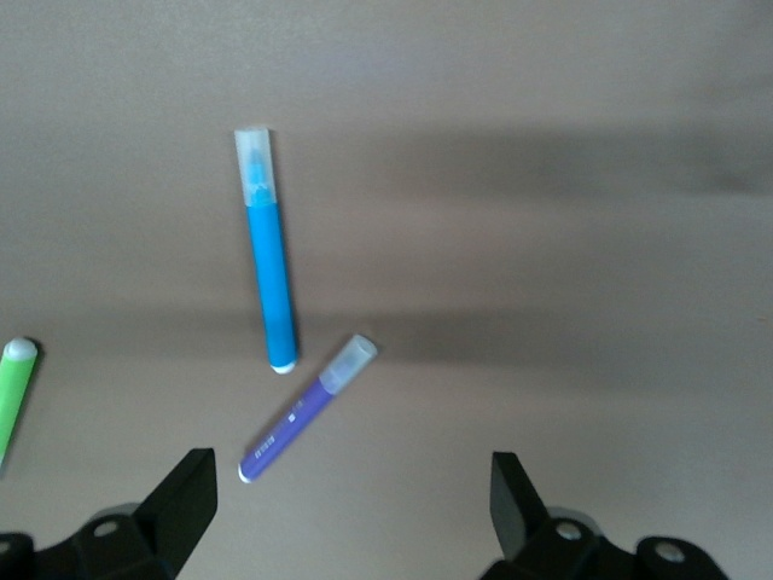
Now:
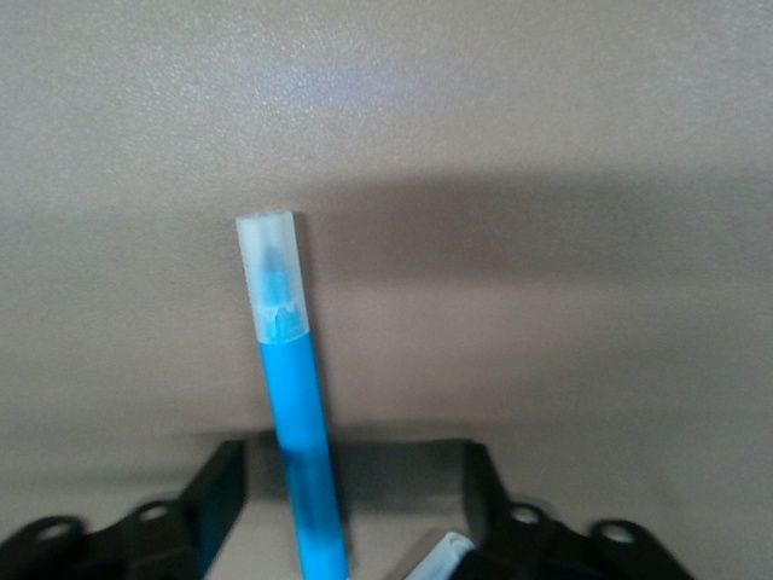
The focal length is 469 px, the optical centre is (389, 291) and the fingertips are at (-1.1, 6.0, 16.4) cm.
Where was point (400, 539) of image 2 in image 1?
[329, 343]
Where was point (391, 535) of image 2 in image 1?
[325, 343]
